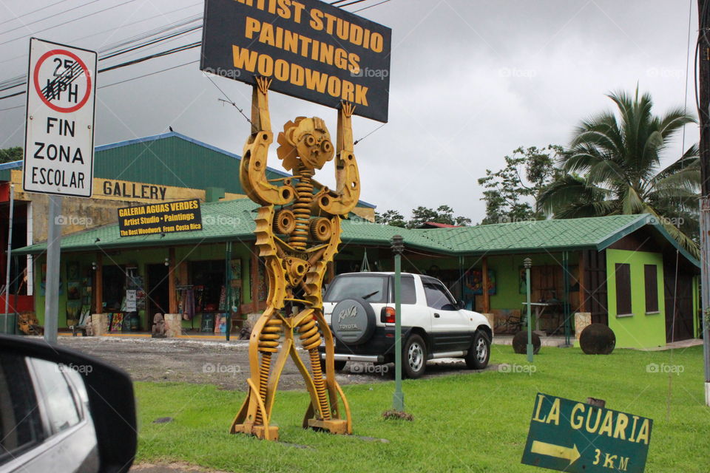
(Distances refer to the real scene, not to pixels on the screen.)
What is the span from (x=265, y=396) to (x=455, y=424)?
90.3 inches

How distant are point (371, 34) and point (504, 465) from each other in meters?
4.86

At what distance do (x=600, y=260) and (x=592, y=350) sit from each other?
588cm

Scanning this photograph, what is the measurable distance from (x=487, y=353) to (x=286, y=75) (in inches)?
331

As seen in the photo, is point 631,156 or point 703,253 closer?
point 703,253

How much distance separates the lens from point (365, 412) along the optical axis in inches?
329

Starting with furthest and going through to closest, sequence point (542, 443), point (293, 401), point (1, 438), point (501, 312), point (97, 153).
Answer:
point (97, 153) → point (501, 312) → point (293, 401) → point (542, 443) → point (1, 438)

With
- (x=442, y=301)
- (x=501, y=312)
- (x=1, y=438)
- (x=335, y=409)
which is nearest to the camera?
(x=1, y=438)

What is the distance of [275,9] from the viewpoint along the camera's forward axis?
7031 millimetres

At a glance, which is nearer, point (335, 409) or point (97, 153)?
point (335, 409)

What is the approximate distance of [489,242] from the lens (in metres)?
23.6

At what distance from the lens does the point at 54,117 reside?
4.47 meters

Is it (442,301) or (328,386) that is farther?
(442,301)

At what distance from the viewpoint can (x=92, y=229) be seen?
2783cm

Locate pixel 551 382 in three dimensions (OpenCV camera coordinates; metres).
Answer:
(3.17, 2.36, 11.26)

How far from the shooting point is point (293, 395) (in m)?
9.73

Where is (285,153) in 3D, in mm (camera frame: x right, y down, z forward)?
(-707, -842, 7055)

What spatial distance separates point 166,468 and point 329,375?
2.24 m

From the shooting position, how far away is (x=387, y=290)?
38.3 feet

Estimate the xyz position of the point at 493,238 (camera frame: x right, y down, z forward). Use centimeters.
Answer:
(480, 6, 2411)

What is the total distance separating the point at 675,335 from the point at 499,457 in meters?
23.0

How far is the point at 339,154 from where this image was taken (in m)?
7.49

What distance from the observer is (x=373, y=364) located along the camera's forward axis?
42.1 ft
